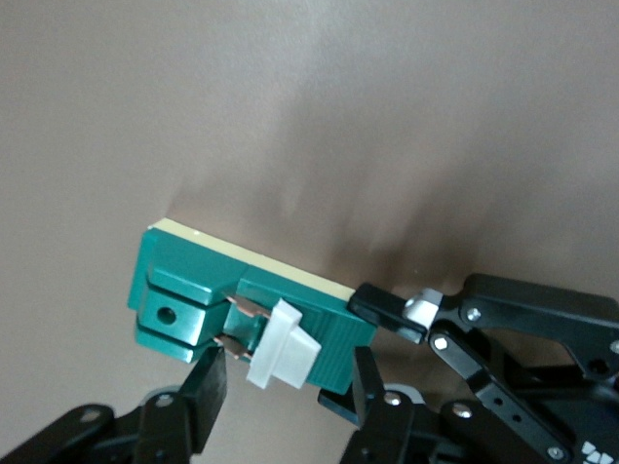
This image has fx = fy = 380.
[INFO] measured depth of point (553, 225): 0.175 m
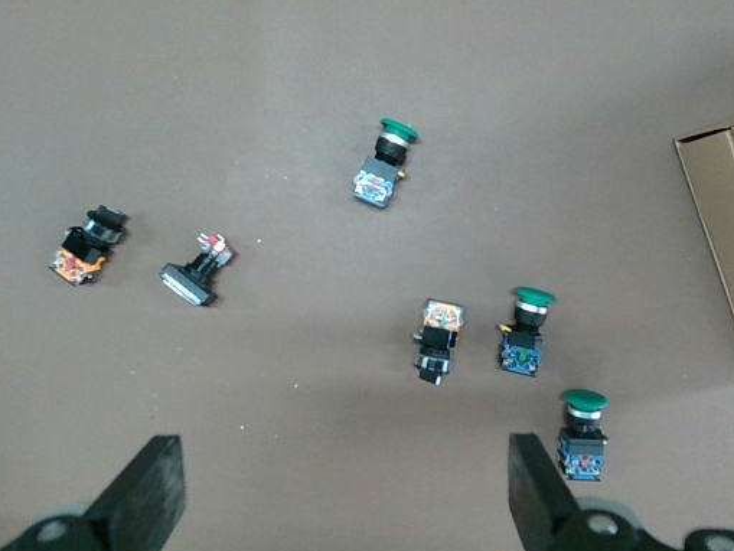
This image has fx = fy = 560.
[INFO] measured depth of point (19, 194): 0.551 m
